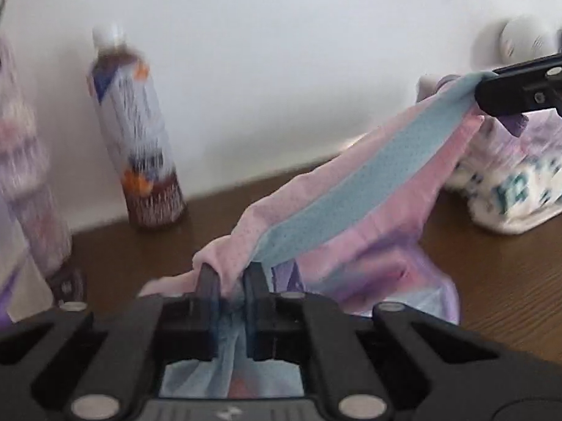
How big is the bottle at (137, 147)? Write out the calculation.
Real span ≈ 21.1 cm
Edges: (105, 26), (159, 227)
Apparent span = sqrt((159 - 105)^2 + (227 - 26)^2) = 208 px
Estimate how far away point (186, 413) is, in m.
0.059
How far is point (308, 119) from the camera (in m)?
0.537
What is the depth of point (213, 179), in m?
0.540
